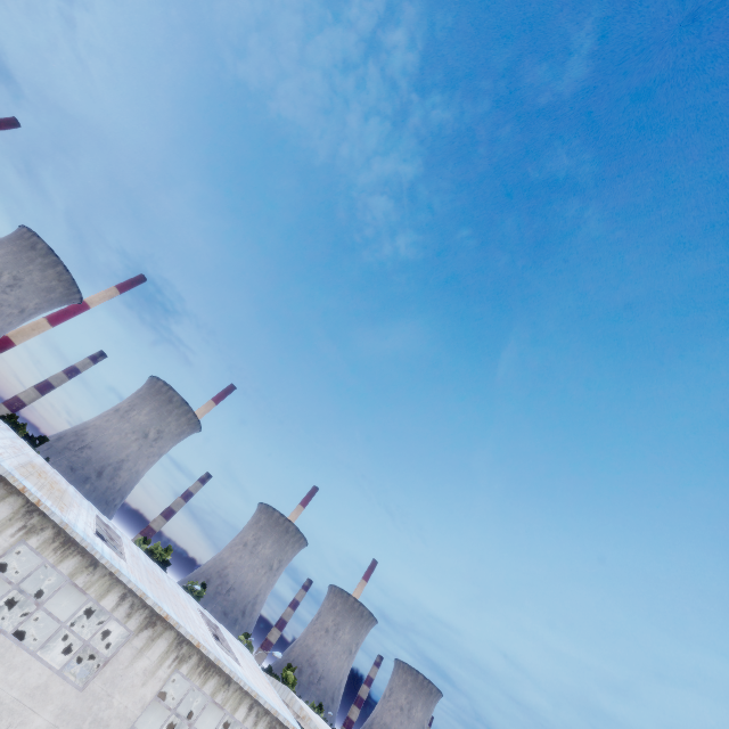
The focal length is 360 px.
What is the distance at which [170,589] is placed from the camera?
19297 mm

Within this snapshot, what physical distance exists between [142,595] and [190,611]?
5932mm

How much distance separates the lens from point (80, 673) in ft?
104

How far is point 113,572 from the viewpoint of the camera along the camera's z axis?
554 inches

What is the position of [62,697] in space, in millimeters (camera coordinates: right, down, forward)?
(-10637, 11719, 12820)

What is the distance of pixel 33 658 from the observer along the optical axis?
12562mm

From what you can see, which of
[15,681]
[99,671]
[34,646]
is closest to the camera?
[15,681]

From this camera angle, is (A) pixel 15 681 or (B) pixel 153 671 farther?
(B) pixel 153 671

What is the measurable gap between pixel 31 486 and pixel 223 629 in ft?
51.7

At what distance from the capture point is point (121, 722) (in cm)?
1367

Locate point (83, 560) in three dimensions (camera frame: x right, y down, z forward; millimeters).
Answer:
(-10700, 7488, 13891)

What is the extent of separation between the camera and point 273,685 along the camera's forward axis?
129 ft

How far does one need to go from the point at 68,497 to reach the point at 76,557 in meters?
4.83

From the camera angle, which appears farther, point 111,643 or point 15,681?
point 111,643

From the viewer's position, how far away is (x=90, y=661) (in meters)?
25.2

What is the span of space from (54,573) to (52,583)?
623 mm

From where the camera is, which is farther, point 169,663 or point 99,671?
point 169,663

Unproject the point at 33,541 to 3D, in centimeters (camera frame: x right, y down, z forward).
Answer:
(-1192, 638, 1312)

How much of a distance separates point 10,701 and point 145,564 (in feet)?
23.6

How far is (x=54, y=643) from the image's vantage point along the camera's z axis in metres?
24.2

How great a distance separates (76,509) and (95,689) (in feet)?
22.9

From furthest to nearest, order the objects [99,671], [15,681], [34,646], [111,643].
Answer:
[111,643]
[34,646]
[99,671]
[15,681]

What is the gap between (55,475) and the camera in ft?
61.5
